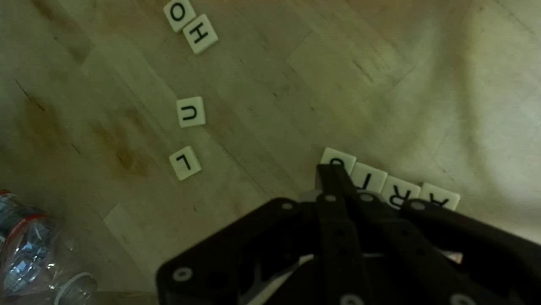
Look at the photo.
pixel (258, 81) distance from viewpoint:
19.6 centimeters
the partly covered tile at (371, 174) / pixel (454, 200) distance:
4.4 centimeters
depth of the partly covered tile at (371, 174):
17.6 centimeters
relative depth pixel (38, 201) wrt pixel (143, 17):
5.1 centimeters
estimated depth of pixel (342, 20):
17.7 centimeters
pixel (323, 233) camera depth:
9.6 centimeters
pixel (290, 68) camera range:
18.8 centimeters
